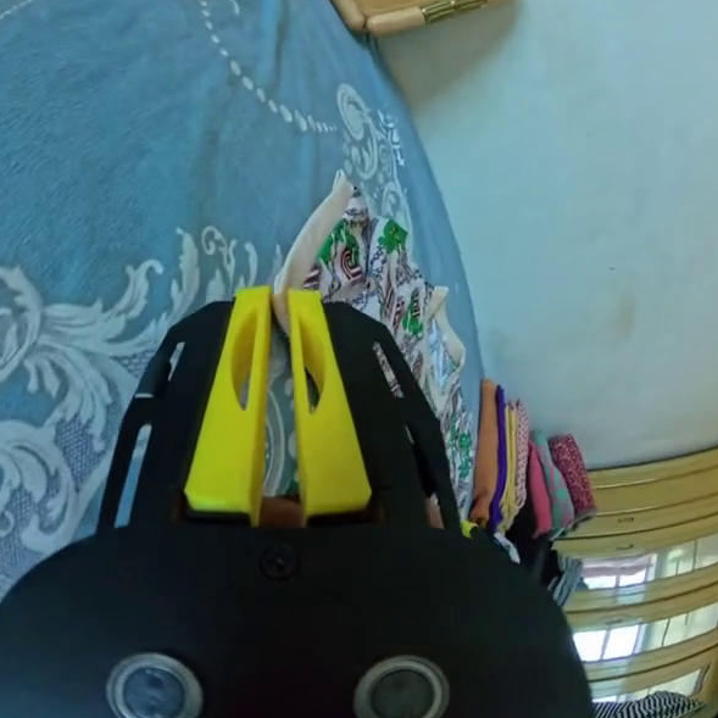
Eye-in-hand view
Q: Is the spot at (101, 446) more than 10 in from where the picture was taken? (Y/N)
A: N
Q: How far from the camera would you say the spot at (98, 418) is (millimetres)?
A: 135 mm
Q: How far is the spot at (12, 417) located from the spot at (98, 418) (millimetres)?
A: 44 mm
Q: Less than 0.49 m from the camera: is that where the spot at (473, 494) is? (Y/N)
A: N
